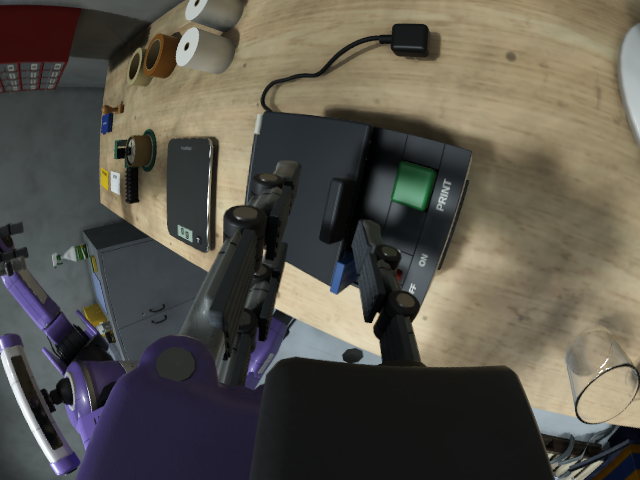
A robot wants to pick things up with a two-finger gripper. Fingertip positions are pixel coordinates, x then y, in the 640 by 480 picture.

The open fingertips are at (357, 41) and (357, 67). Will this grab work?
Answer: Yes

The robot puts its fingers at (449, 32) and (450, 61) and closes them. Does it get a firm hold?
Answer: No

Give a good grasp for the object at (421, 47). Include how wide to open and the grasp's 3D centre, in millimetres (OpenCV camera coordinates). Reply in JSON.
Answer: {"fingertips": [[368, 33], [371, 66]], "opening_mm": 48, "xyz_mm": [60, -228, 271]}

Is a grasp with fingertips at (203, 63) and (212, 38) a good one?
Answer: No

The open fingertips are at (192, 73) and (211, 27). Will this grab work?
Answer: Yes

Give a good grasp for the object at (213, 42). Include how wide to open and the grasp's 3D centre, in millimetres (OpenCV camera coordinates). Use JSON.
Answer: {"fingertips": [[192, 73], [210, 27]], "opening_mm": 90, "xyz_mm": [-204, -326, 364]}

